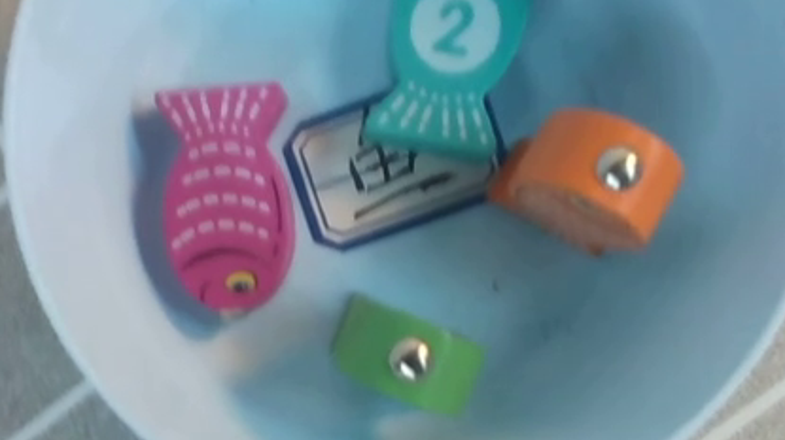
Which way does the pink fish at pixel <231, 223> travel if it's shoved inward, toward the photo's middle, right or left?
Right.
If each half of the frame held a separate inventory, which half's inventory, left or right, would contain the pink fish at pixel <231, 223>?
Left.
